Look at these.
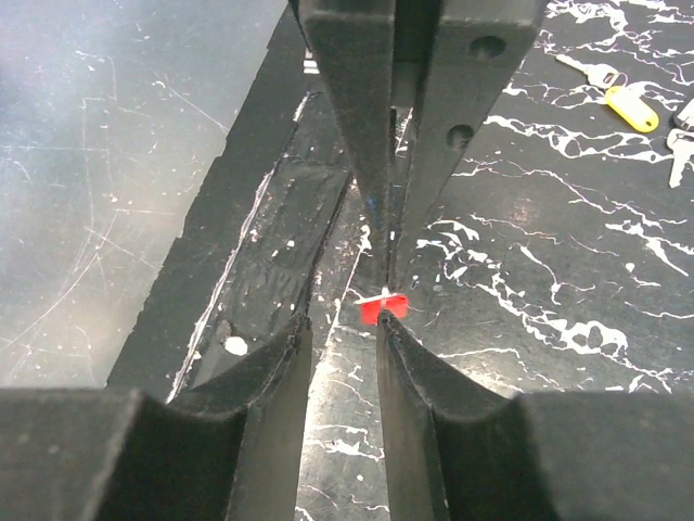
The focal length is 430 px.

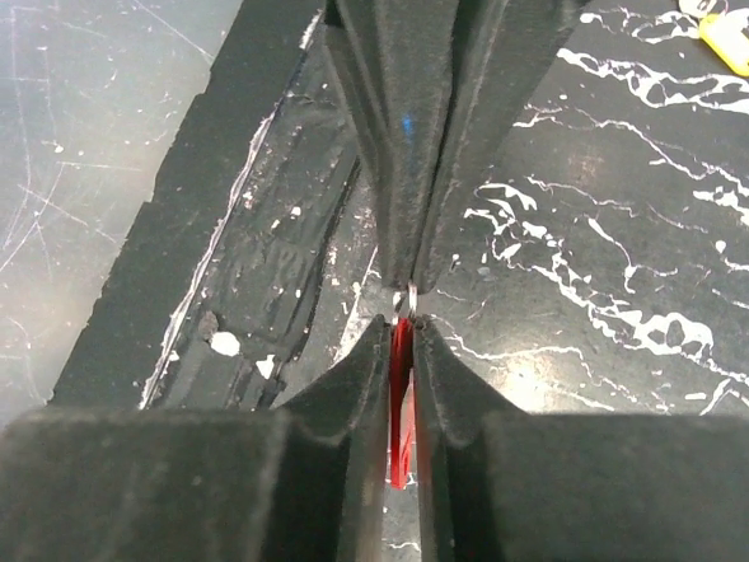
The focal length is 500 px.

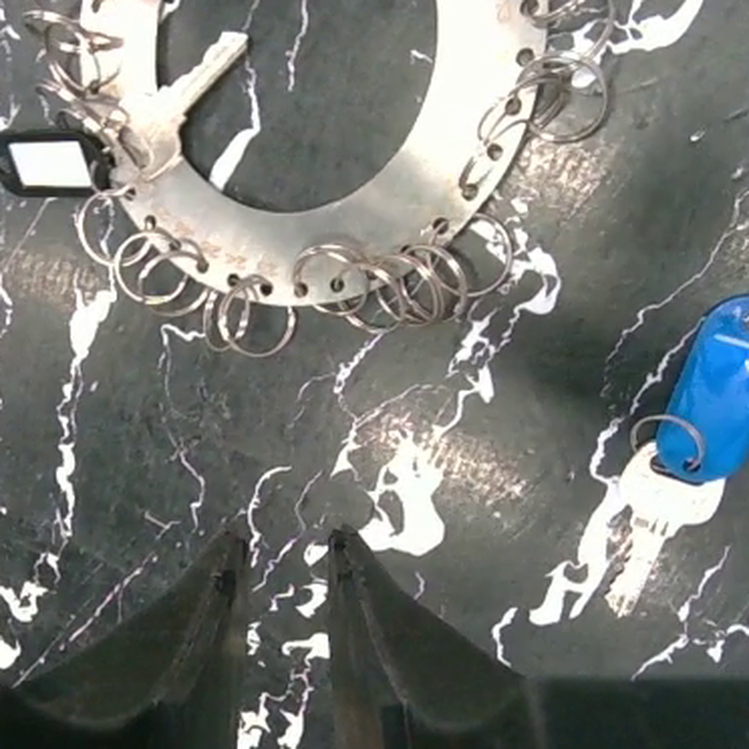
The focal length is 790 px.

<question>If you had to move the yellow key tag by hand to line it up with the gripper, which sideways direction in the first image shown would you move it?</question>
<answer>Left</answer>
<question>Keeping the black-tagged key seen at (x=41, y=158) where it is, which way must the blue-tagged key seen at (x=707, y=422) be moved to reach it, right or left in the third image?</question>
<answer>Left</answer>
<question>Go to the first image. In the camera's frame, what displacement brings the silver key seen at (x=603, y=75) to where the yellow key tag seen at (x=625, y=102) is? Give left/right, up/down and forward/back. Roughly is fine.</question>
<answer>Right by 10 millimetres / down by 29 millimetres / back by 14 millimetres</answer>
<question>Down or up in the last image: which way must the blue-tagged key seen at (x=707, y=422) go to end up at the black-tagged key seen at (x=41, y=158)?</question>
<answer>Up</answer>
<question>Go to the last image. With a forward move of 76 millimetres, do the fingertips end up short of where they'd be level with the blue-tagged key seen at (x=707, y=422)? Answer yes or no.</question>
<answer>No</answer>
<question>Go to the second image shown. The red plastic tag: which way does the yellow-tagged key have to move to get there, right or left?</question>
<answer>Left</answer>
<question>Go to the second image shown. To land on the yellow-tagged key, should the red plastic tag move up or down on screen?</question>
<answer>Up</answer>
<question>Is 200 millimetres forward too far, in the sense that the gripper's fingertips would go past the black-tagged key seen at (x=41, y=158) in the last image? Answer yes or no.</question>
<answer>Yes</answer>
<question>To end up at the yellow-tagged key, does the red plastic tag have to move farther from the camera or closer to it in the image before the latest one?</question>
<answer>Farther</answer>
